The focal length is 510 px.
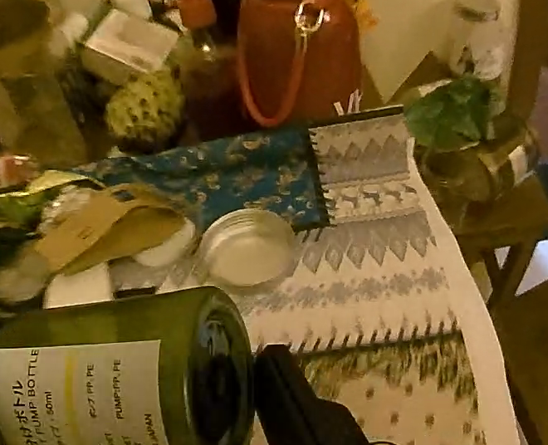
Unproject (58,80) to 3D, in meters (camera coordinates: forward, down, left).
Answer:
(0.435, -0.137, 0.197)

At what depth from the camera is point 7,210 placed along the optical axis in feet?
1.279

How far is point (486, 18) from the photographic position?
2.166 feet

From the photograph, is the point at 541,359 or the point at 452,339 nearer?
the point at 452,339

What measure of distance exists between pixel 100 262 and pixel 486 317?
28.8 centimetres

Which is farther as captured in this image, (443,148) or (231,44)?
(443,148)

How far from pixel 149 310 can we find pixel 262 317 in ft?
0.868

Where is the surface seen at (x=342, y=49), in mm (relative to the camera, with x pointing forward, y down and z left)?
(400, -138, -62)

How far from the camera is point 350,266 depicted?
1.240 ft

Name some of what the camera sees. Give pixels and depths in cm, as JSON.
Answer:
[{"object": "red flask", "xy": [296, 27], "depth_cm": 37.5}, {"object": "worktop", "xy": [379, 426], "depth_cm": 29.6}, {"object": "green pump bottle", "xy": [131, 383], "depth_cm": 8.6}, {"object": "round metal tin", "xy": [246, 246], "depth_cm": 39.8}, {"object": "brown paper tag", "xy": [108, 231], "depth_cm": 37.3}]

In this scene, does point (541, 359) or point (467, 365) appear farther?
point (541, 359)

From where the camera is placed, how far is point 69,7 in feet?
2.069

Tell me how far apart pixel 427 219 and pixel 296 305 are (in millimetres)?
130

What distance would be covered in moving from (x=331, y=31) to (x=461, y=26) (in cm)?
40.8

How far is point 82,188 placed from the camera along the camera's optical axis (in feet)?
1.297

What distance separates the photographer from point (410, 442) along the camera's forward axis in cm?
28.6

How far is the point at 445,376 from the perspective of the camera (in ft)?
1.025

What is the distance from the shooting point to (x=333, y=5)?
378mm
